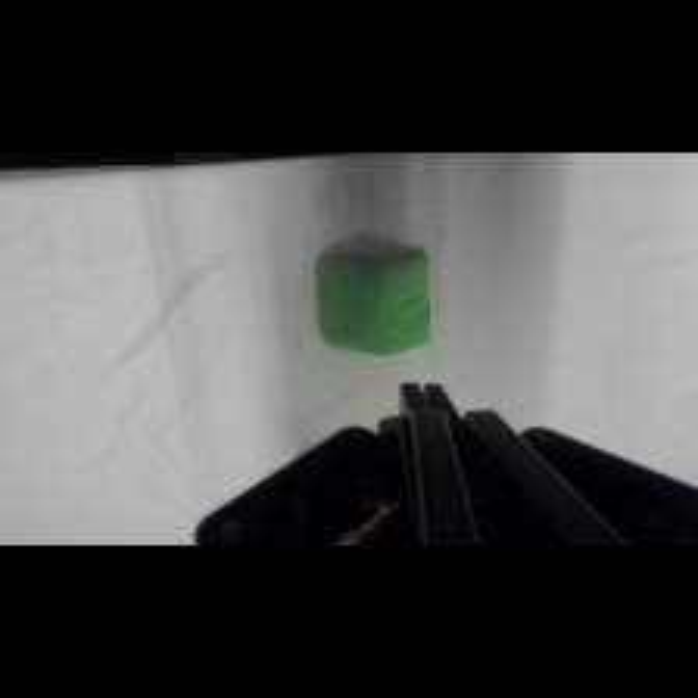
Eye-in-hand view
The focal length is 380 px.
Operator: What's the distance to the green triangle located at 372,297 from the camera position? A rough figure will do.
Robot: roughly 12 inches
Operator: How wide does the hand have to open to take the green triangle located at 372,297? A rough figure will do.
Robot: roughly 4 inches
